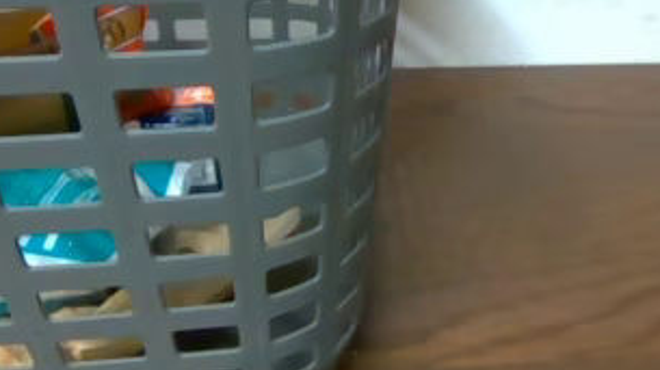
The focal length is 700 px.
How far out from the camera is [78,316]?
0.239 meters

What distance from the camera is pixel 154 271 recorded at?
22.6cm

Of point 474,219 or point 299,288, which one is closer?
point 299,288

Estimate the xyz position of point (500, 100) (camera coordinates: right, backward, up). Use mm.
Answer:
(141, -563, 69)

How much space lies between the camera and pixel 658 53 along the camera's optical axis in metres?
0.613

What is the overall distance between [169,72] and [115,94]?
1.6 cm

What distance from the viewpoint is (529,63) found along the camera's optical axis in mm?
621

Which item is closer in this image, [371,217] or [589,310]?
[371,217]

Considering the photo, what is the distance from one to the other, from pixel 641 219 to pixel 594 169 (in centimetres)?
6.0

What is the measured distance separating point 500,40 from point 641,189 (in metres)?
0.219

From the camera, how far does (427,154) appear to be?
1.616ft

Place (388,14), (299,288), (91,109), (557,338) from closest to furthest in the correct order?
1. (91,109)
2. (388,14)
3. (299,288)
4. (557,338)

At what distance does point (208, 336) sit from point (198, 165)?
0.213 feet

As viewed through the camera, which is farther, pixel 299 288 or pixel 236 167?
pixel 299 288

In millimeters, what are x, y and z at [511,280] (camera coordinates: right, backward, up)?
(100, -376, -52)

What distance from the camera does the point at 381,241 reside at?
41.1cm

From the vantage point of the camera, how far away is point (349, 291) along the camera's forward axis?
0.271 metres

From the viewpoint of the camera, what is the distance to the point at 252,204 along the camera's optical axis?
21.4 cm

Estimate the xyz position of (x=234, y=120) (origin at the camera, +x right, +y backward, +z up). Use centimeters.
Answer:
(-2.5, -19.5, 1.8)

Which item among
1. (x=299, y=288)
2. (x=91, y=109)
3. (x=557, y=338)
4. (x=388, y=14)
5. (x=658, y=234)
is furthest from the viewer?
(x=658, y=234)

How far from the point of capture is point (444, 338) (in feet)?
1.121

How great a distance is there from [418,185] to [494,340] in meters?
0.145

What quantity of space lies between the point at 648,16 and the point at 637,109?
0.359 feet
